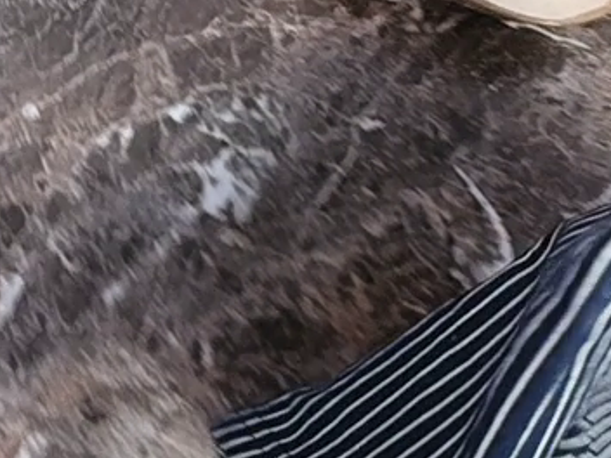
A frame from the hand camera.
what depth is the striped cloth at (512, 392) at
about 10.3 centimeters
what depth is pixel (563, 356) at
about 10.2 centimeters
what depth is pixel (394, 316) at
about 22.2 centimeters
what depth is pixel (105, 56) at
about 22.7 centimeters
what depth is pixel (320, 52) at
about 24.2 centimeters
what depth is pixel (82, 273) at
about 20.8 centimeters
